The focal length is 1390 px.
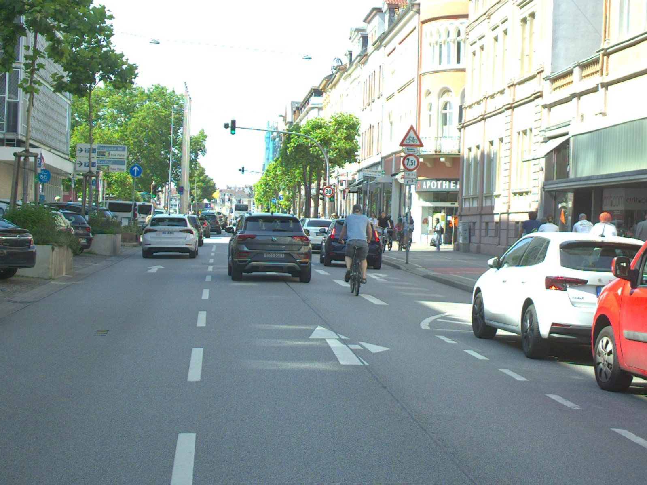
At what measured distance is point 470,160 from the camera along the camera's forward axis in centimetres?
7636

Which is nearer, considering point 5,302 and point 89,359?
point 89,359

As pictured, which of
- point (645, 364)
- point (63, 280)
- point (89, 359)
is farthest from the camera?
point (63, 280)

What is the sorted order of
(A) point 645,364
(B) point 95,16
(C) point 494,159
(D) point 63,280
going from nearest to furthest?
(A) point 645,364 → (D) point 63,280 → (B) point 95,16 → (C) point 494,159

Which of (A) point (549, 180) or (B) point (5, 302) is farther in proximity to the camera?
(A) point (549, 180)

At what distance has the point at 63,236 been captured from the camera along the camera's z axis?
30424 mm

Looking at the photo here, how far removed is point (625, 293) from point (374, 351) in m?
3.39

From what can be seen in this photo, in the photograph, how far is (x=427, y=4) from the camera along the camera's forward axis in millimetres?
79338

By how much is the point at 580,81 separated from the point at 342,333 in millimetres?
29203

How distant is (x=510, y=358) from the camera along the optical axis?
616 inches

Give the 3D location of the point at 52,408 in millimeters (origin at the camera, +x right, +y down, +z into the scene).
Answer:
(-2098, 1280, 10749)

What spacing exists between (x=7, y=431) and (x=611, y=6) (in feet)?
134

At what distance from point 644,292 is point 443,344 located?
188 inches

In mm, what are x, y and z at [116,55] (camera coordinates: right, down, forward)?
(-7067, -6321, 47289)

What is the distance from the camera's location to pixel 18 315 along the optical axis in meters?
20.4

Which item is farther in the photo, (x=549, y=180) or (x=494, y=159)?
(x=494, y=159)

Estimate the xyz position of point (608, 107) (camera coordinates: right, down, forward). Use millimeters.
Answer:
(8505, -4003, 41296)

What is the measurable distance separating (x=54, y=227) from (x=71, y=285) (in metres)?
2.75

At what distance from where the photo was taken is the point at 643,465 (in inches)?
349

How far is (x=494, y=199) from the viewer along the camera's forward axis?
5879 cm

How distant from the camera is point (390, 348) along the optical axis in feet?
51.8

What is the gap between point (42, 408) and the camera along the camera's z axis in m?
10.7

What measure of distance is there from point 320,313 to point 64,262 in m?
10.9
